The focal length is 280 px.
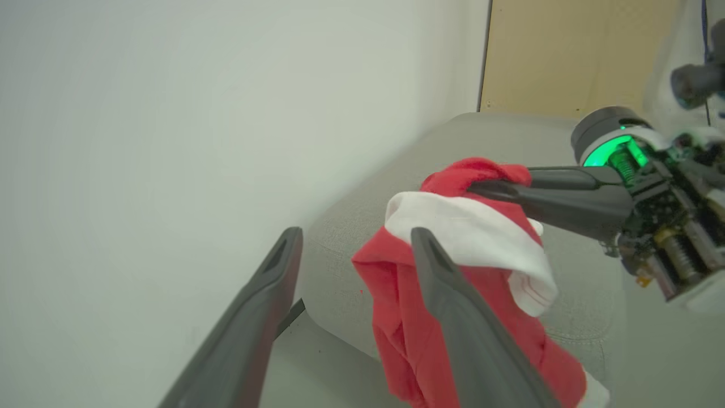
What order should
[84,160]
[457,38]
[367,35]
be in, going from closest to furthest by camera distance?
[84,160], [367,35], [457,38]

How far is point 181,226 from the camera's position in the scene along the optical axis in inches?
17.83

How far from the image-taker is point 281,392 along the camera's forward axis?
1.976 ft

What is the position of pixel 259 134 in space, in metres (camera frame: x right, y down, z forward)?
(-0.197, -0.122, 0.533)

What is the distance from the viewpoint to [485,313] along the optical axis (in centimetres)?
6.9

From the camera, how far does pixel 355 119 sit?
29.91 inches

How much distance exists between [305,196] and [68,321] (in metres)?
0.447

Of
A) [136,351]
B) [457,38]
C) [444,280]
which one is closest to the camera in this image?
[444,280]

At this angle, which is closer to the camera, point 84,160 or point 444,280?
point 444,280

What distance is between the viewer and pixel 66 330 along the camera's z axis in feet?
1.147

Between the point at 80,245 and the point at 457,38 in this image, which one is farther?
the point at 457,38

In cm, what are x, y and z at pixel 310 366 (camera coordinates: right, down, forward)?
(-12.1, 39.9, 65.1)

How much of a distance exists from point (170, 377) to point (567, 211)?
0.652m

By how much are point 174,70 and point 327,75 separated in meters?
0.327

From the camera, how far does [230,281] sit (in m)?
0.552

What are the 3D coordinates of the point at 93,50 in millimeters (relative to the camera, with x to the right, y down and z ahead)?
(-321, -178, 312)

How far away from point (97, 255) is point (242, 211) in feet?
0.734

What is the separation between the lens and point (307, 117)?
62.0cm

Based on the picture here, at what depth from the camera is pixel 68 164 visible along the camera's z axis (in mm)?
321

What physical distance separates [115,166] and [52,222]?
0.319 ft

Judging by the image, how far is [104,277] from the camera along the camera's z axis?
37.7 centimetres

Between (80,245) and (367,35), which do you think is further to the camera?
(367,35)

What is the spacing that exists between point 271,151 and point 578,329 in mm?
565
